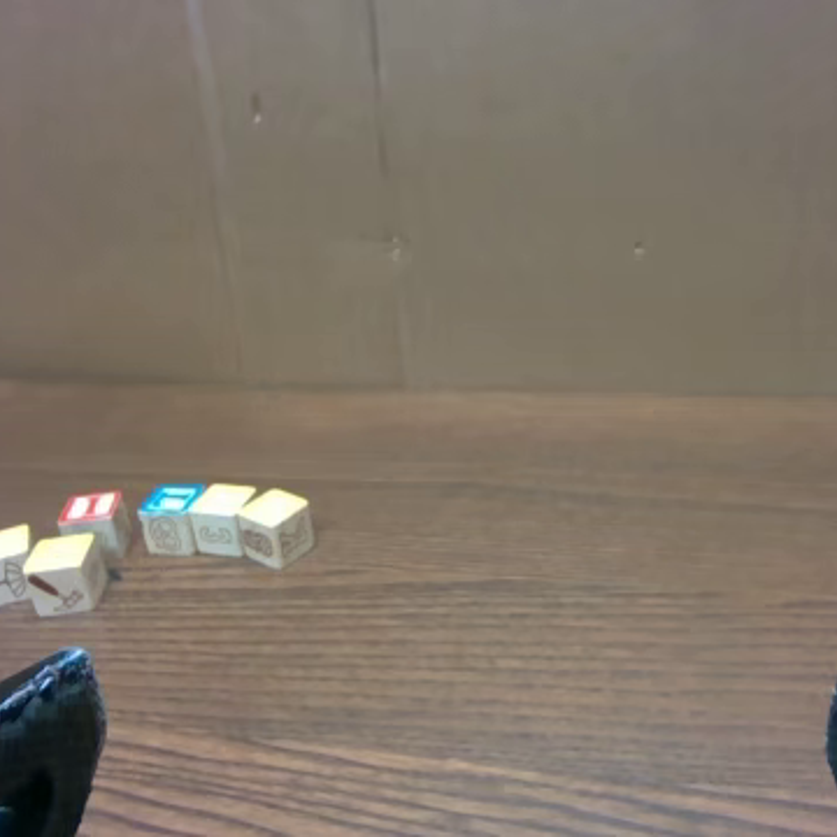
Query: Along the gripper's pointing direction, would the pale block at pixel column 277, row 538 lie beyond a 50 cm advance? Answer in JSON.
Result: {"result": false}
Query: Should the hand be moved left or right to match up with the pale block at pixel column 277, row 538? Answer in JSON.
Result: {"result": "left"}
